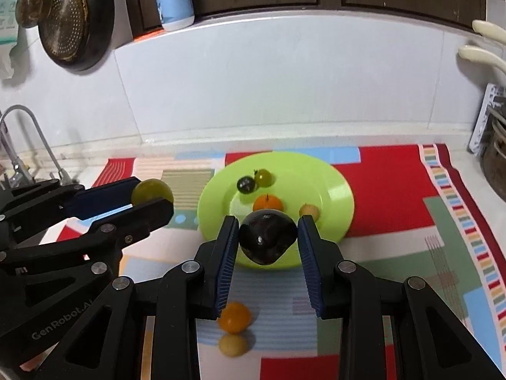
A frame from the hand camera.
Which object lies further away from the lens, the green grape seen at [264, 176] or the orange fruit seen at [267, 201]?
The green grape lies farther out.
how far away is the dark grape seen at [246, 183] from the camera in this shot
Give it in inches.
Estimated at 14in.
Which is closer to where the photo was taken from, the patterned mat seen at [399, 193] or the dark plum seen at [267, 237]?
The nearer one is the dark plum.
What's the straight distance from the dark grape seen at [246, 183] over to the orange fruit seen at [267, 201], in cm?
Approximately 6cm.
